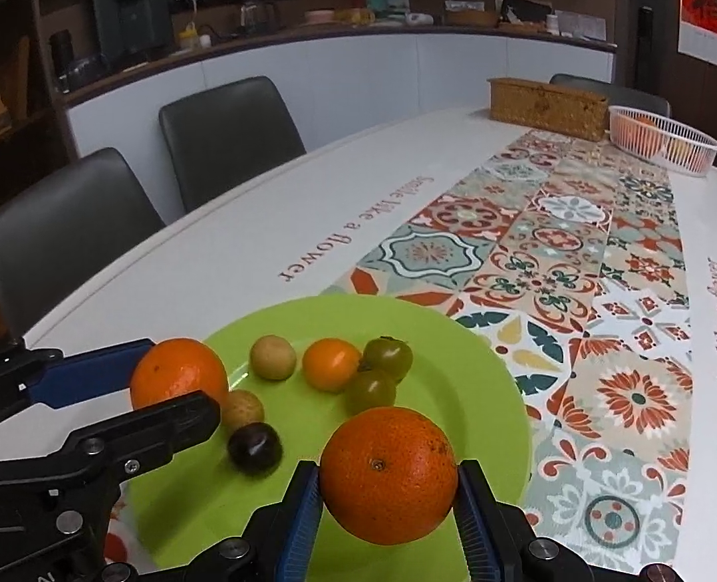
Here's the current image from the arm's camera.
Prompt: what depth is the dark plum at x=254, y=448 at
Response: 18.7cm.

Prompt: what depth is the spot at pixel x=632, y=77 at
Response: 150.8cm.

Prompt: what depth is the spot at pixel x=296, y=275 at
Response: 35.9cm.

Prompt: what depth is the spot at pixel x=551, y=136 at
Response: 72.8cm.

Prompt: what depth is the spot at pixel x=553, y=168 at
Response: 55.2cm.

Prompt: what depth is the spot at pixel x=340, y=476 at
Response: 9.7cm.

